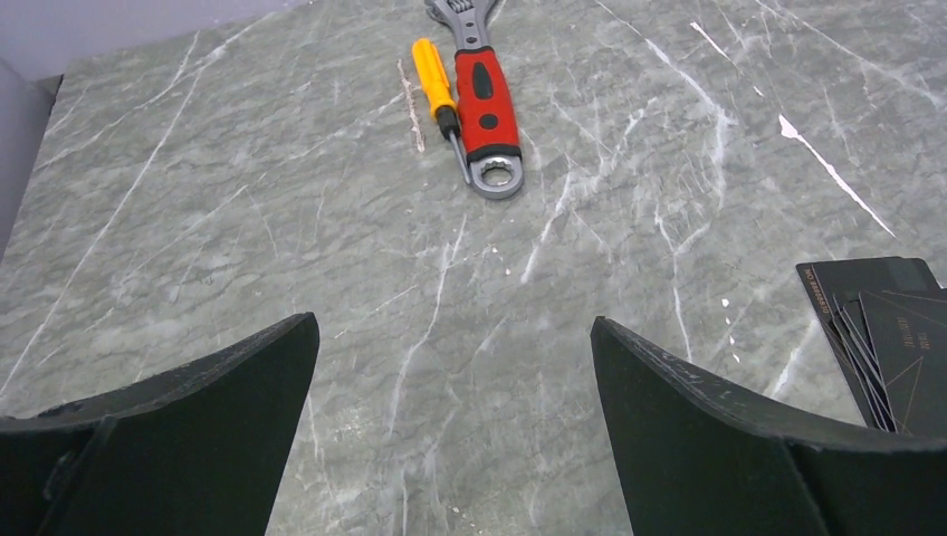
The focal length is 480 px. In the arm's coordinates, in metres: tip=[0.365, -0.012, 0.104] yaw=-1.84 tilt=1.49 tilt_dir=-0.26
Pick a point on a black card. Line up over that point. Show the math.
Black card: at (906, 315)
Spot straight below the gripper: (482, 419)
Offset right in the image ≈ 0.198 m
Offset up in the image ≈ 0.041 m
Image right, in the arm's axes = (cos(yaw), sin(yaw)) = (cos(-1.84), sin(-1.84)) = (-0.266, -0.964)
Image up, in the arm's axes = (-sin(yaw), cos(yaw)) = (0.964, -0.266)
Move = offset right × image right + offset up × image up = 0.198 × (-0.266, -0.964) + 0.041 × (0.964, -0.266) = (-0.013, -0.202) m
New position = tip + move = (0.365, -0.012) + (-0.013, -0.202) = (0.352, -0.214) m
Distance to move = √((-0.013)² + (-0.202)²) = 0.202 m
Lined up already (within 0.02 m)? 0.202 ≥ 0.02, so no
